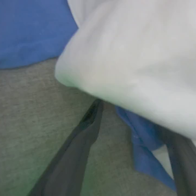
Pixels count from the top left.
The scene depth at the spot at pixel <110, 157> is 4 inches.
The real-world distance between the spot at pixel <40, 28> and the spot at pixel <6, 88> is approximately 2 inches.
The z-distance from the camera to the spot at pixel <15, 161> is 3 inches.
